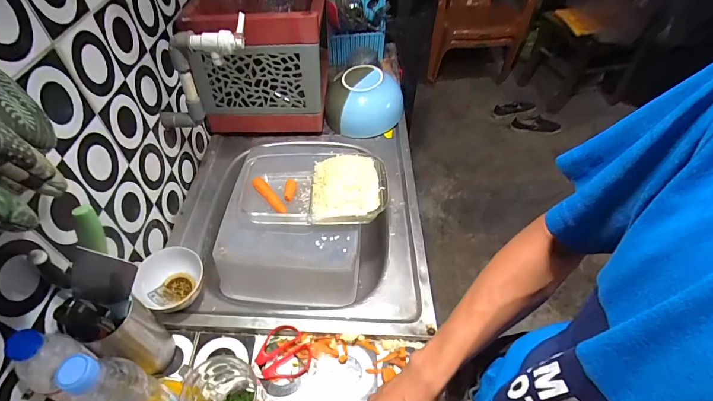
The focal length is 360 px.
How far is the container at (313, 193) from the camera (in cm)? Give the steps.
Endpoints: (240, 193), (388, 193)
Physical size ≈ 29.1 cm
Apparent size = 388 − 240 = 148 px
Depth = focal length × physical size / apparent size = 360 × 29.1 / 148 = 70.8 cm
